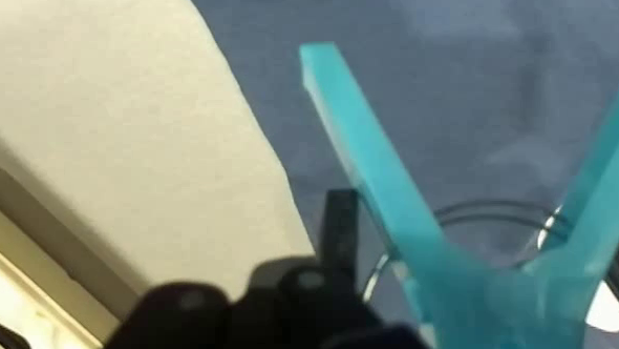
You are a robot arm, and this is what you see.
Q1. Please report the distance between the lens and pixel (507, 298).
A1. 13.5 cm

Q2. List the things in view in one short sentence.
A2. There is a turquoise V-shaped piece, some black rounded parts, thin dark curved lines, a cream surface and a blue background.

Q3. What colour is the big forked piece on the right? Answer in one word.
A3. Turquoise

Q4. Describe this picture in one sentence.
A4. A blurry close-up shows a turquoise V-shaped piece and dark rounded shapes in front of a blue surface, with a cream area on the left.

Q5. How far into the scene is pixel (190, 336), counting from the camera?
A5. 11.0 cm

Q6. How far does the camera sit from the point seen at (507, 328)?
A6. 13.3 cm

